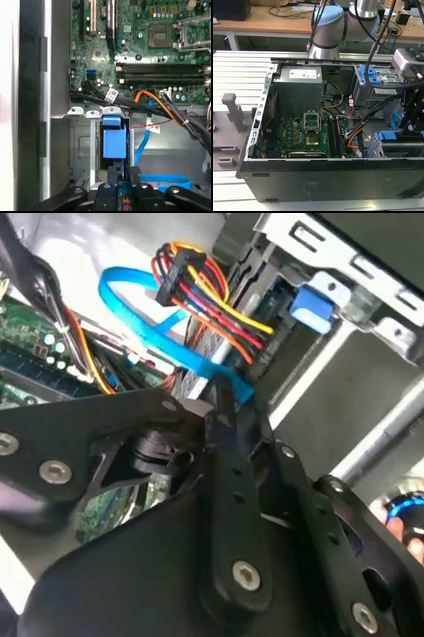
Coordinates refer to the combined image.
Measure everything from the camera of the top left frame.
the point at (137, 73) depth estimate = 11 inches
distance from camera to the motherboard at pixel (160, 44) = 12 inches
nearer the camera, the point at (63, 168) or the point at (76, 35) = the point at (63, 168)
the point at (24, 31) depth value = 6 inches
